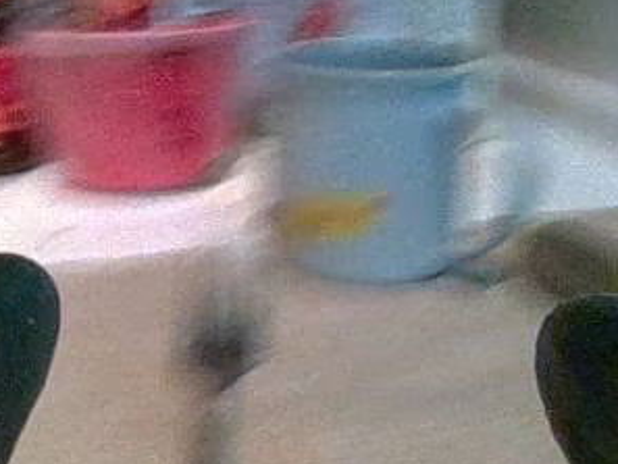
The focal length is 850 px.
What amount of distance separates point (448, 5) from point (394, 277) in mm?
211

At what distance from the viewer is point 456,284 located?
1.038 feet

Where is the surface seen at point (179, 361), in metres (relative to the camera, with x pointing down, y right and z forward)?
(0.040, -0.040, 0.261)

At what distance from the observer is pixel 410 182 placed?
30.0 centimetres

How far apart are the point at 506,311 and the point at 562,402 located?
199 millimetres

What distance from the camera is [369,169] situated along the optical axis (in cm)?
29.7

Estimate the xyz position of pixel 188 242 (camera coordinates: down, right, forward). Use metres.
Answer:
(0.005, -0.052, 0.364)

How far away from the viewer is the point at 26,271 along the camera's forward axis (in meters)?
0.099

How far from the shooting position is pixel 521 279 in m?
0.319

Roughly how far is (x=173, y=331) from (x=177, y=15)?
18.6cm

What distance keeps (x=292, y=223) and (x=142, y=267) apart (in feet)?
0.211

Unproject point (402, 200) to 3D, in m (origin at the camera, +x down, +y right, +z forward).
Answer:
(-0.011, 0.032, 0.302)

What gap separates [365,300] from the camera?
303 mm

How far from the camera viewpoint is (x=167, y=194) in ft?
1.412

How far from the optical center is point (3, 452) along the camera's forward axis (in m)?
0.088

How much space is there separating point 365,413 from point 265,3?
0.316 meters

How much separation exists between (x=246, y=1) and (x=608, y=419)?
0.440 metres

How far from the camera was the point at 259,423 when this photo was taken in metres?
0.229
